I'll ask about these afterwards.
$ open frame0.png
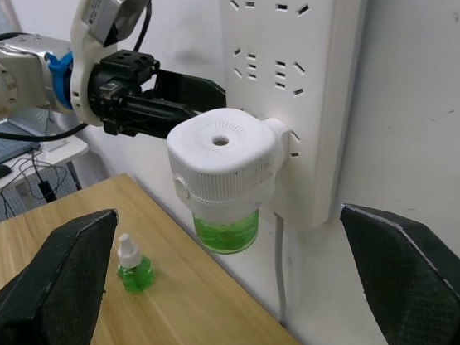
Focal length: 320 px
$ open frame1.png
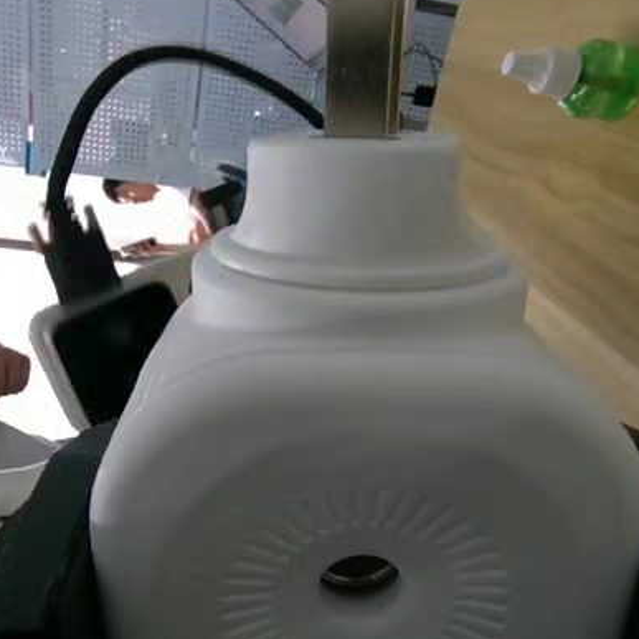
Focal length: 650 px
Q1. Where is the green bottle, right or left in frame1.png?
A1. Right.

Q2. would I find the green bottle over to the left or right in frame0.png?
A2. Left.

